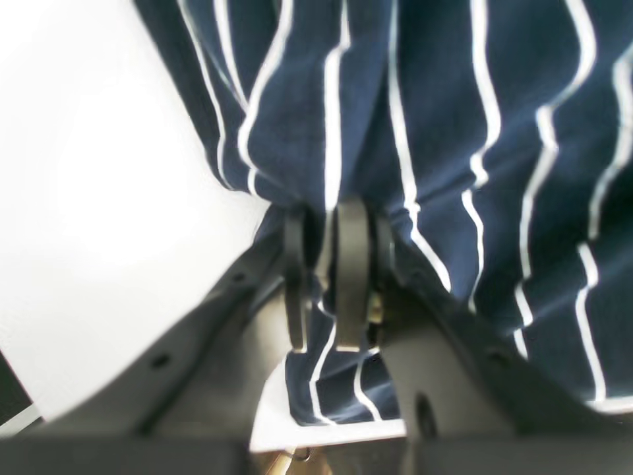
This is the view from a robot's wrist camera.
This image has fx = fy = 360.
How much further from the camera does the surface at [28, 193] appear to be than the surface at [60, 37]?
Options: 10 millimeters | 17 millimeters | 51 millimeters | 29 millimeters
51 millimeters
Which is farther from the spot the photo was taken from, the surface at [110, 82] or the surface at [139, 288]?
Options: the surface at [139, 288] | the surface at [110, 82]
the surface at [139, 288]
How far is the surface at [154, 324] from me, looking through this camera?
Options: 255 millimeters | 466 millimeters
255 millimeters
Range to the surface at [617, 200]?
Options: 240 millimeters | 130 millimeters
130 millimeters
